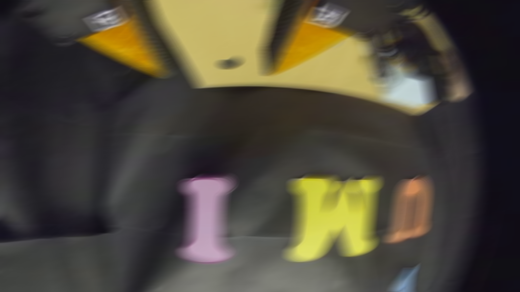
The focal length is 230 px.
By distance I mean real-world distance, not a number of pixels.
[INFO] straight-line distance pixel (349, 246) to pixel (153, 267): 695 mm
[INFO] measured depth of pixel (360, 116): 806 mm
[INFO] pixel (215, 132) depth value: 759 mm
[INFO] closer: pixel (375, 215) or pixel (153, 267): Pixel (153, 267)
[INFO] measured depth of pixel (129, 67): 829 mm
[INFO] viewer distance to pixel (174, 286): 614 mm
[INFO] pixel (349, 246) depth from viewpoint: 678 mm
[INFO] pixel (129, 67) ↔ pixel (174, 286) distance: 1028 mm
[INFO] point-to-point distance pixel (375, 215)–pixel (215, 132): 682 mm
